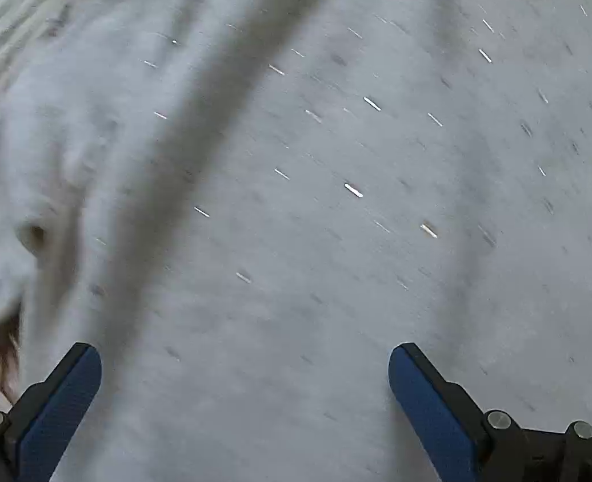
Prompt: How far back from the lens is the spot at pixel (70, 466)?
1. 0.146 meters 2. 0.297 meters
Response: 1. 0.146 meters

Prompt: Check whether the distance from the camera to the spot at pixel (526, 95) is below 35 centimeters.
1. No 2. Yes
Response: 2. Yes

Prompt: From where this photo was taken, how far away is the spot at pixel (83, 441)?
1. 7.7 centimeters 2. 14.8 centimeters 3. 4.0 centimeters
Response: 2. 14.8 centimeters

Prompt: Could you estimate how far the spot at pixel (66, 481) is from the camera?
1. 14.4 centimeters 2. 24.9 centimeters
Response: 1. 14.4 centimeters

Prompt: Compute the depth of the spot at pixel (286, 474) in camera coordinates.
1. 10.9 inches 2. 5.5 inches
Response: 2. 5.5 inches

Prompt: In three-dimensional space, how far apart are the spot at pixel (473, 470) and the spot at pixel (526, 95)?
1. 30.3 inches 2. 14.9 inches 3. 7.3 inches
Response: 3. 7.3 inches

